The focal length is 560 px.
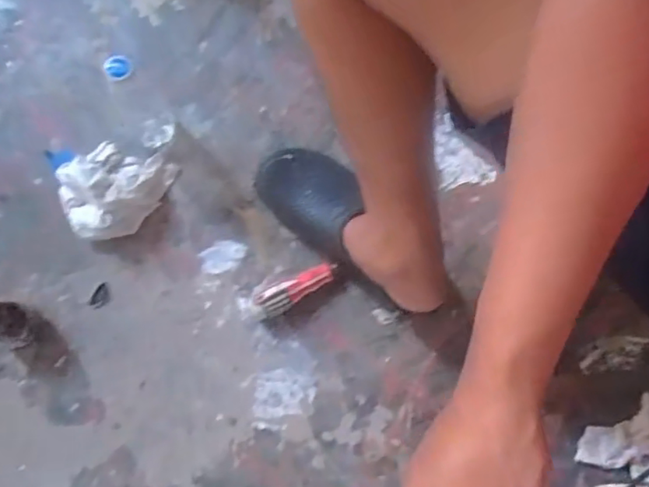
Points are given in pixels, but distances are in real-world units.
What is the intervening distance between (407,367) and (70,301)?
1.438 ft

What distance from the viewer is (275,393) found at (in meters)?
0.70

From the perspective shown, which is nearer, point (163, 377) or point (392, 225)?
point (392, 225)

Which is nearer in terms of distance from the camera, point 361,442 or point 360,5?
point 360,5

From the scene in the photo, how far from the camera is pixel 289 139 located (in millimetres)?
768

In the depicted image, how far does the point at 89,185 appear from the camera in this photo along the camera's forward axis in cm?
68.1

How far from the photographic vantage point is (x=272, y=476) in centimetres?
67.8

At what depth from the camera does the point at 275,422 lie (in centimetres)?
69.2

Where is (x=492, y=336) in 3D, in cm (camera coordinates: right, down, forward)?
(9.4, 5.2, 31.5)

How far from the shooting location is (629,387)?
0.73 m

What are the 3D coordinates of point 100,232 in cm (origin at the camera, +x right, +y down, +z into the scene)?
(-28.1, -1.4, 70.4)

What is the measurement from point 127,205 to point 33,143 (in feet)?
0.59

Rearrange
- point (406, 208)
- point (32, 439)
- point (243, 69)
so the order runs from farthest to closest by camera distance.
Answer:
point (243, 69), point (32, 439), point (406, 208)

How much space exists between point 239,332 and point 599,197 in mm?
500

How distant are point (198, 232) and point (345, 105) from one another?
35.2 centimetres

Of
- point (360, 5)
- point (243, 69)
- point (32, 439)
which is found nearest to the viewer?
point (360, 5)

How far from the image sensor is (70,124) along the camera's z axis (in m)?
0.75

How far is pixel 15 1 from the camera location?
803 millimetres

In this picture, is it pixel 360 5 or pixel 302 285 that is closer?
pixel 360 5

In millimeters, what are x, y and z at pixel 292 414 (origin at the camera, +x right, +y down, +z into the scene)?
(-39, 212, 695)

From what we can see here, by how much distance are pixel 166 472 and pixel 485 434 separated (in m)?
0.49

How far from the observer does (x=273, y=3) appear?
32.06 inches

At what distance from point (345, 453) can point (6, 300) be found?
467 mm
